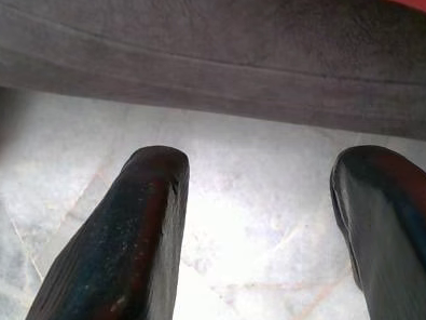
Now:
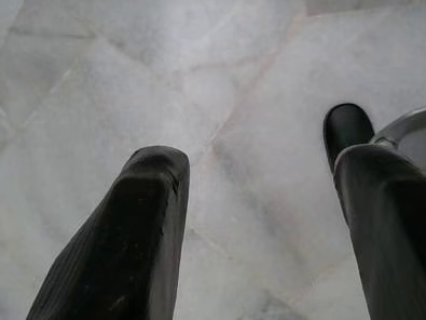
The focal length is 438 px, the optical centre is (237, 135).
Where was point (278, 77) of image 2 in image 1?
[334, 308]
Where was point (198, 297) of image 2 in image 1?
out of view
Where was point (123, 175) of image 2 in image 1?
on the gripper
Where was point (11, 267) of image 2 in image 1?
out of view
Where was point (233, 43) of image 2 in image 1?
[290, 267]
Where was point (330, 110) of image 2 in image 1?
out of view
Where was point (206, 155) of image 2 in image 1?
out of view
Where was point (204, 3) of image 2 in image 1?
[264, 222]
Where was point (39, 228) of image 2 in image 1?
out of view
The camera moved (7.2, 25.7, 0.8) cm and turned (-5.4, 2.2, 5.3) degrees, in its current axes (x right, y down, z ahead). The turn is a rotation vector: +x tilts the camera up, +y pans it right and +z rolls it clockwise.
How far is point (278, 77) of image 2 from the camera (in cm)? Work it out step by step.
Same point in image 1: (334, 308)
Lens distortion: small
With the camera's turn undone = (334, 308) rotated by (5.4, -2.2, -5.3) degrees = (327, 252)
Disparity in y = 252 − 77 = 175 px
Pixels from centre = 252 − 135 = 117 px
Depth = (focal length × move down − pixels from centre × move ahead) ÷ disparity = (438 × 25.7 − 117 × 0.8) ÷ 175 = (11256.6 − 93.6) ÷ 175 = 11163 ÷ 175 = 63.8 cm
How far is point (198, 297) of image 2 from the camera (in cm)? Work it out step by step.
Same point in image 1: out of view, so can't triangulate
Estimated depth ≈ 67.2 cm
